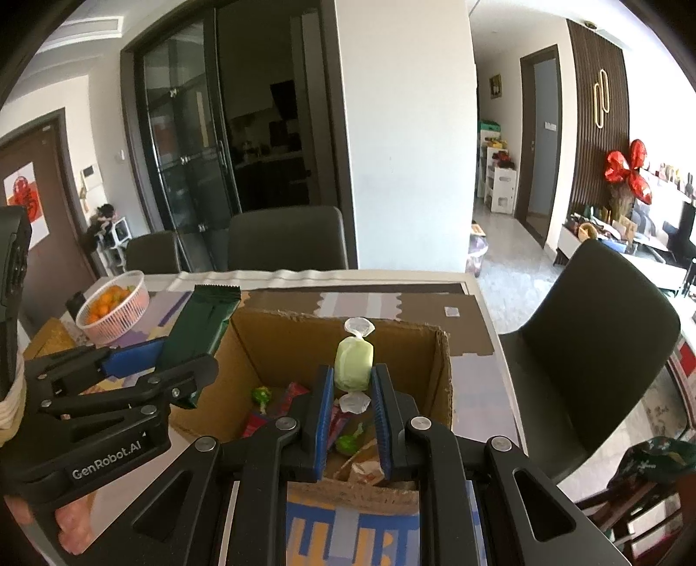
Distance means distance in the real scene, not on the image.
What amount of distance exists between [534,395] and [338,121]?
4.139 ft

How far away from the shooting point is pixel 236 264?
0.746 metres

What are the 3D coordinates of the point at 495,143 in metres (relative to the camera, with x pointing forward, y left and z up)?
(2.730, -1.888, 2.062)

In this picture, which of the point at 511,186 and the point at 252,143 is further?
the point at 252,143

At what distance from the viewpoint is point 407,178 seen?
113.7 cm

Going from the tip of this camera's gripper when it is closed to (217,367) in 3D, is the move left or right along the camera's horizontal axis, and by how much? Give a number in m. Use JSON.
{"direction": "left", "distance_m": 0.083}

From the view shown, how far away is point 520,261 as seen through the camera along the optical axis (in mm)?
2005

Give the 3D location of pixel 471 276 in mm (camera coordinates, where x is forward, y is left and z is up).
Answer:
(556, -266, 52)

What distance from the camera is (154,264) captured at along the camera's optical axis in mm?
747

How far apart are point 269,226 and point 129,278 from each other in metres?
0.463

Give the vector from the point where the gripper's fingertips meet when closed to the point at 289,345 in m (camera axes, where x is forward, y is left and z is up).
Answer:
(0.155, 0.069, -0.013)

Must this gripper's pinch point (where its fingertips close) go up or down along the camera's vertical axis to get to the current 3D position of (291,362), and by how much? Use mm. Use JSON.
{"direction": "down", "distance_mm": 36}

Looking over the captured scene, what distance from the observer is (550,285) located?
169.8 centimetres

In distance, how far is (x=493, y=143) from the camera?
2746mm

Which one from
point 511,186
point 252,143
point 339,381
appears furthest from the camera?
point 252,143

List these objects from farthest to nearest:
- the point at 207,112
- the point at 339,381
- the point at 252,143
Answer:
1. the point at 252,143
2. the point at 207,112
3. the point at 339,381

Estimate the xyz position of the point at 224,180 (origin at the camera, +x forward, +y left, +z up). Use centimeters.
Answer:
(136.5, 76.3, 71.2)

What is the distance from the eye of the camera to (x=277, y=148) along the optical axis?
304.0 centimetres

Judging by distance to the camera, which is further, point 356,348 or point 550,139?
point 550,139

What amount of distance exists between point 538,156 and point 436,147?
7.998 ft

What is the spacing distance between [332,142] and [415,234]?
0.624 metres

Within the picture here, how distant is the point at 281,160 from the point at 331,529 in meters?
3.457

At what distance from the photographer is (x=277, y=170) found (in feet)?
9.857

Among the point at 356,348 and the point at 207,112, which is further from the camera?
the point at 207,112

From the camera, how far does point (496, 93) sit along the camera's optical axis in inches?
100.11

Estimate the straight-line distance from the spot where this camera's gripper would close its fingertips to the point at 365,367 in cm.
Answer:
1.2

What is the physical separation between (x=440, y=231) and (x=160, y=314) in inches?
48.61
